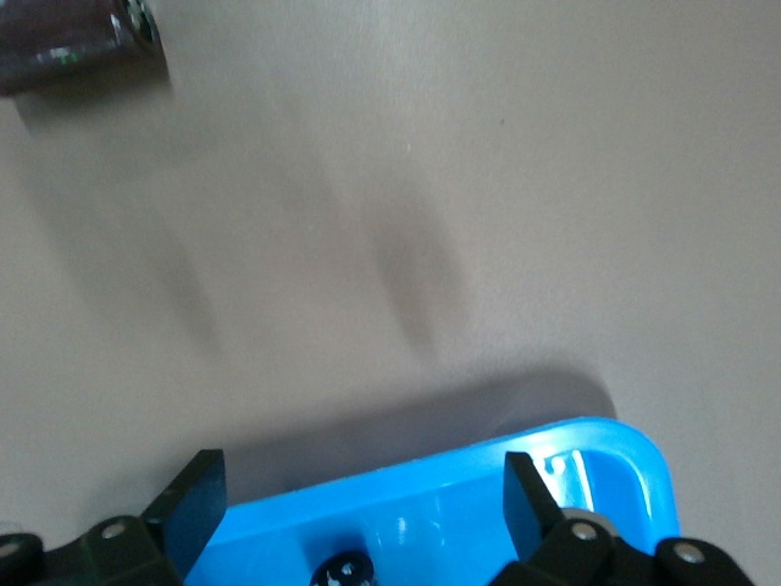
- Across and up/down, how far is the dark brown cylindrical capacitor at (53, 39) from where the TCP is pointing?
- The offset is 108 millimeters left and 152 millimeters up.
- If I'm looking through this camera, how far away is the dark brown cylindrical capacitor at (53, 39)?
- Somewhere near 163 millimeters.
